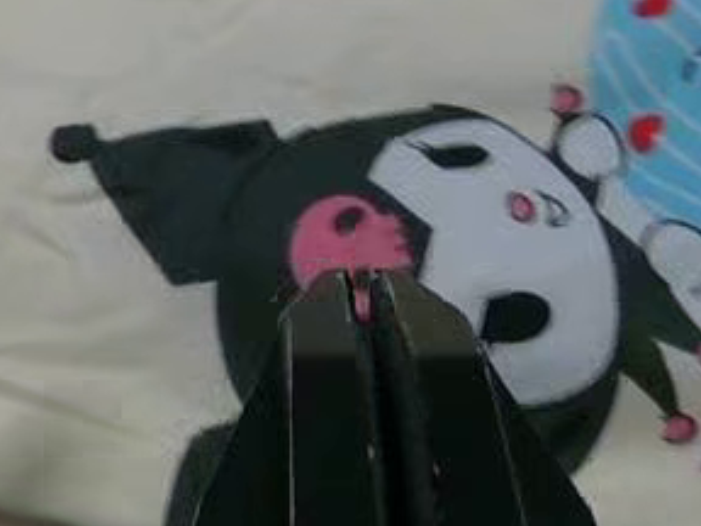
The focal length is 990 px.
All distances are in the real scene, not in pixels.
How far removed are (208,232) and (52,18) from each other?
0.12m

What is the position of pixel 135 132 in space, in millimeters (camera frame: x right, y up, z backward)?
(-81, 48, -360)

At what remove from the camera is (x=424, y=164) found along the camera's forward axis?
1.110 ft

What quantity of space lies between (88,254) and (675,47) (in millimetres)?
216

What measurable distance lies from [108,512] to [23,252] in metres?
0.10

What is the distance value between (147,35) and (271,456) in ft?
1.05

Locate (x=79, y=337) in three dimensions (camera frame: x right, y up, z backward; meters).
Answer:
(-0.095, -0.026, -0.342)

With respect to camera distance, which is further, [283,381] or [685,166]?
[685,166]

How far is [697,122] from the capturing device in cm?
33.1

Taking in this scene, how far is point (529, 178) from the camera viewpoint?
33.2 cm

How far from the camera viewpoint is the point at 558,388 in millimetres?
312

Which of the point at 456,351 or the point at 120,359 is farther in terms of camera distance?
the point at 120,359

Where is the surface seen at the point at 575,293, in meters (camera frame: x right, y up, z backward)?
(0.069, -0.009, -0.316)

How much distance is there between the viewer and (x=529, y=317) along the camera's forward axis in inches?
12.47

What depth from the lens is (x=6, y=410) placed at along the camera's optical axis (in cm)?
33.8

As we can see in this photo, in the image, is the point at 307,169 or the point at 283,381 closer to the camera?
the point at 283,381

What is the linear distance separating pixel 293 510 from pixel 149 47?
0.32 m

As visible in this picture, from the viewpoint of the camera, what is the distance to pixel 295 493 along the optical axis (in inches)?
2.93

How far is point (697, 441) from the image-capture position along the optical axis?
0.30 m

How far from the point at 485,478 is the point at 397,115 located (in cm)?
27.8

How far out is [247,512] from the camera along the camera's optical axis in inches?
2.98
